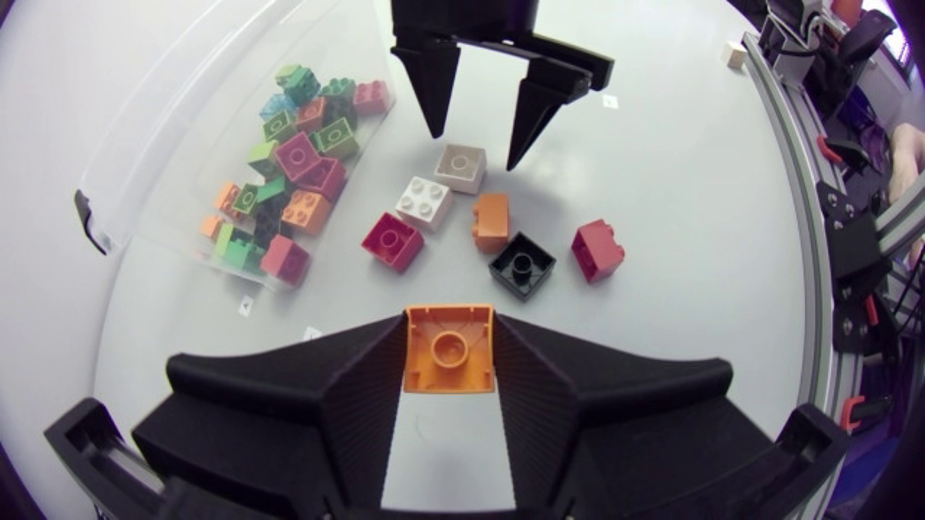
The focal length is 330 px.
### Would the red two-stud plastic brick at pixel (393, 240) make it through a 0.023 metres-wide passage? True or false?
false

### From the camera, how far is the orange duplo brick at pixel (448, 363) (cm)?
10.6

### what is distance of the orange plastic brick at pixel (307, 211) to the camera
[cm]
23.9

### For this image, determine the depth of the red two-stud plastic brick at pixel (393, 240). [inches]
9.4

